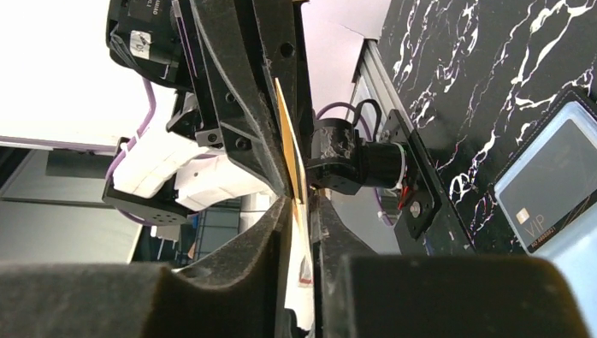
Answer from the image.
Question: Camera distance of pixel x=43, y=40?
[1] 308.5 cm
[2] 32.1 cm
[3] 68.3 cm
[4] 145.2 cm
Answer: [3]

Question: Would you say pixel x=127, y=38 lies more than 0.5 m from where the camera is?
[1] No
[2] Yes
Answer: [1]

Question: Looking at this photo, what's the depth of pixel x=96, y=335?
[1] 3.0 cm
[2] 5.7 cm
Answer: [1]

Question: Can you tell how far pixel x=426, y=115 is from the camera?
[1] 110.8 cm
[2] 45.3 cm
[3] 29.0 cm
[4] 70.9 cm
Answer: [2]

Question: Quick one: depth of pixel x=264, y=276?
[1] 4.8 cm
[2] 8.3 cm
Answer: [2]

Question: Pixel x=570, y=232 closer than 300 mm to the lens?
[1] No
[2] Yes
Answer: [2]

